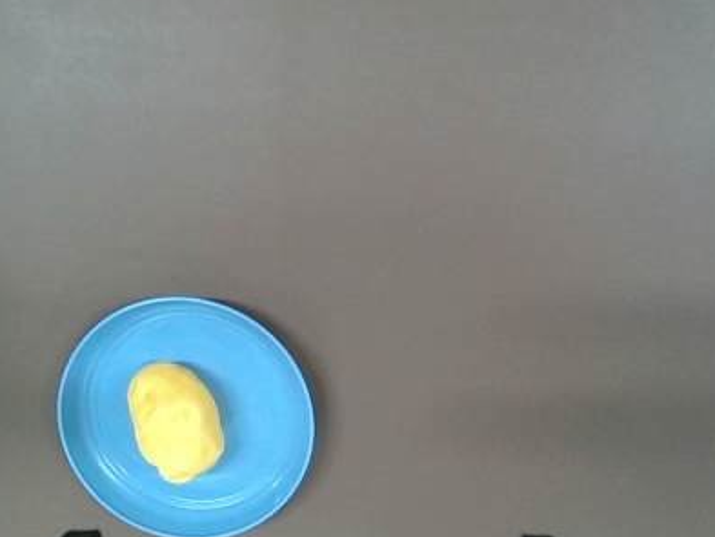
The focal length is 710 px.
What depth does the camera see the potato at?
19.8in.
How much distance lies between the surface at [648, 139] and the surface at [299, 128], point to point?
9.9in.
